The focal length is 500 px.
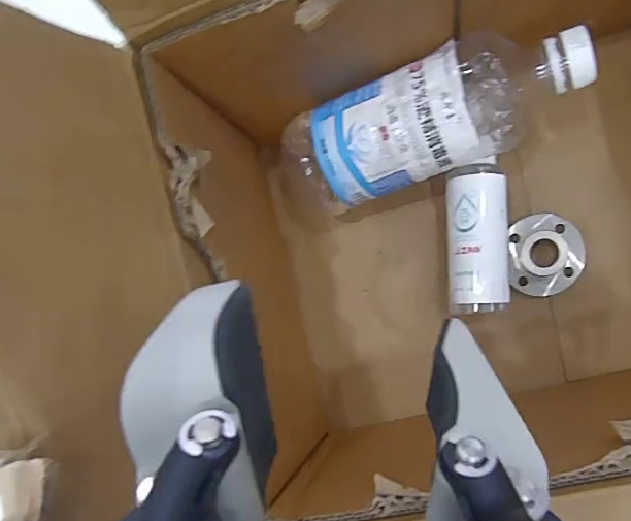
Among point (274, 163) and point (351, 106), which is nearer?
point (351, 106)

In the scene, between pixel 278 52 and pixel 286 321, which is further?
pixel 286 321

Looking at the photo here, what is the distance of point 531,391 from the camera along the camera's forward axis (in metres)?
0.323

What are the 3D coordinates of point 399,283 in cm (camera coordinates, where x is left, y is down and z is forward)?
(-6.2, 1.7, 36.0)

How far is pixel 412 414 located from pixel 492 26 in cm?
25.2

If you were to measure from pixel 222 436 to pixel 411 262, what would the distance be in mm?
289

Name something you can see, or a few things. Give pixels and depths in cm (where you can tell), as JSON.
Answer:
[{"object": "metal flange", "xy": [548, 256], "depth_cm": 31.7}, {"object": "clear bottle", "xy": [412, 124]}, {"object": "small white can", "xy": [478, 238], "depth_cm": 29.6}]

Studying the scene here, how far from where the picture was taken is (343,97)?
1.034 feet

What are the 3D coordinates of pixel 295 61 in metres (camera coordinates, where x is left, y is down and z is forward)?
(0.010, -0.105, 0.279)

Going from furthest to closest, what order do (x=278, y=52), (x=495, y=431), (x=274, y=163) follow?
(x=274, y=163) → (x=278, y=52) → (x=495, y=431)

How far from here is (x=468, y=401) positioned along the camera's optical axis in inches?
3.93

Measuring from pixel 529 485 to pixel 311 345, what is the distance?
294 millimetres

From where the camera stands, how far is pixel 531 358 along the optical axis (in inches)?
12.96

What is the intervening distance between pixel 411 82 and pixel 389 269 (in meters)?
0.130

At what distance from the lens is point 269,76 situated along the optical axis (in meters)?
0.289

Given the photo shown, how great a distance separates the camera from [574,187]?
0.330 m

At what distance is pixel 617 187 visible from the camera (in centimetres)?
32.2

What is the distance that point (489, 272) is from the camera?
11.65 inches
